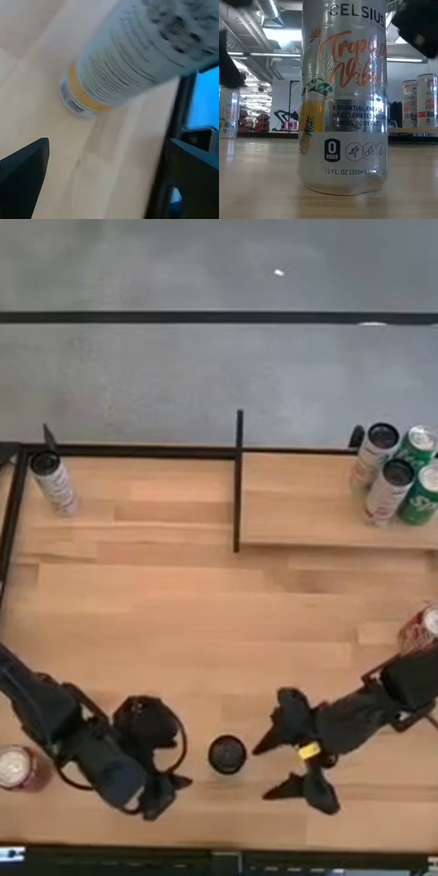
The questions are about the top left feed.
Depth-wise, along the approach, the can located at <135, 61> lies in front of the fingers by 1.0cm.
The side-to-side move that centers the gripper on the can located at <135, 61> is 1.5cm right.
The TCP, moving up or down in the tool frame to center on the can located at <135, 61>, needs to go 4.5cm up.
